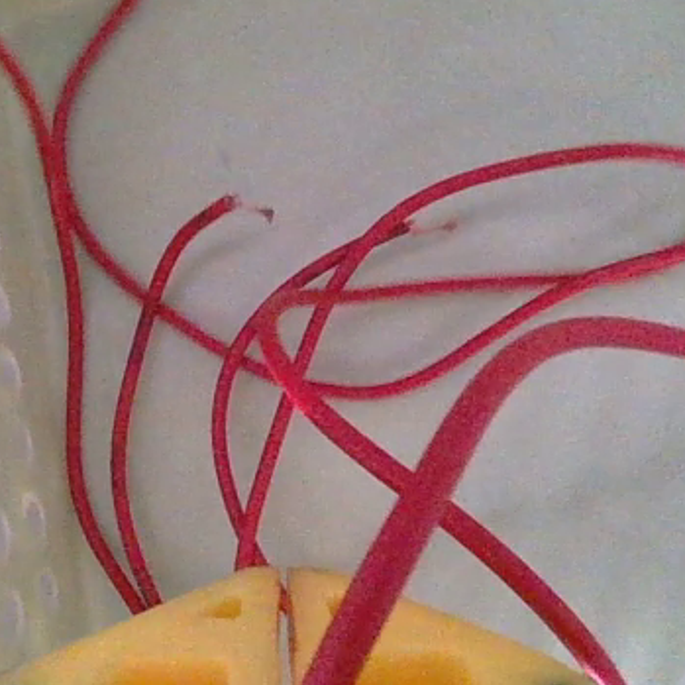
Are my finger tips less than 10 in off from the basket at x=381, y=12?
yep
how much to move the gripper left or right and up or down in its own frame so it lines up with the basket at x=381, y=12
right 1.0 in, then up 2.3 in
